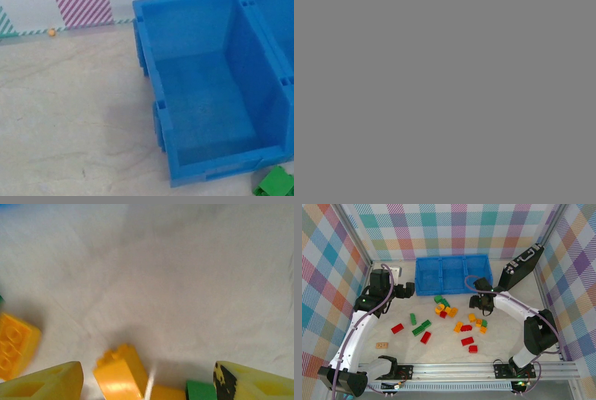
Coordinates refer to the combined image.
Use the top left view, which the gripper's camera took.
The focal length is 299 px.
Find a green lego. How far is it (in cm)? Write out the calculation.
Pixel: (276, 184)
Edges: (264, 177), (285, 195)
Size in pixels = sqrt((285 - 264)^2 + (195 - 177)^2) = 28 px
Actual size ≈ 3.3 cm
Depth = focal length * actual size / size in pixels = 299 * 3.3 / 28 = 35.2 cm
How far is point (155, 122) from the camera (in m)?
0.358
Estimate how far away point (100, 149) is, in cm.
41.6
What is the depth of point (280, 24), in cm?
47.7
